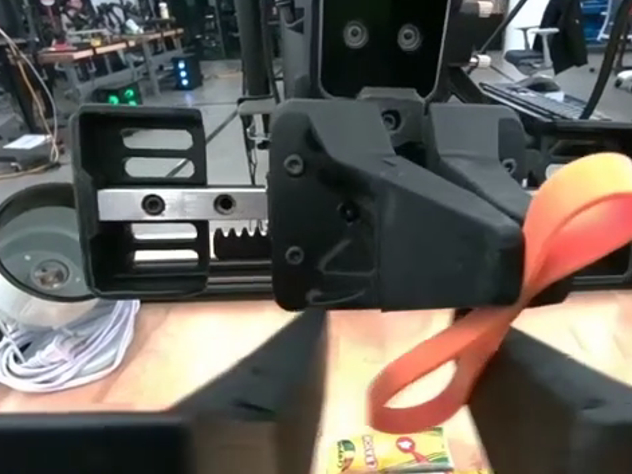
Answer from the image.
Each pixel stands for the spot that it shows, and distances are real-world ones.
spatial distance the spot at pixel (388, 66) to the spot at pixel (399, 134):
3 cm.
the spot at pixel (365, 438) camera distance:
33 cm.
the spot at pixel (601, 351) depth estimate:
41 cm.
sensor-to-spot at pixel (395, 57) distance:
15 cm.
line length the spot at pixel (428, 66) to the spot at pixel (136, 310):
45 cm.
